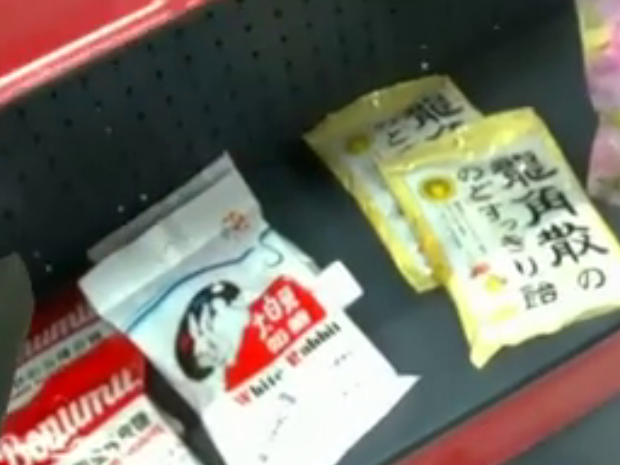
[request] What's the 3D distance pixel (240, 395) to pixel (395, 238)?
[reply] 0.173 m
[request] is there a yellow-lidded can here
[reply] no
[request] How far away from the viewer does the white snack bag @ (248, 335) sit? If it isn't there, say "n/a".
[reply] 0.532 m
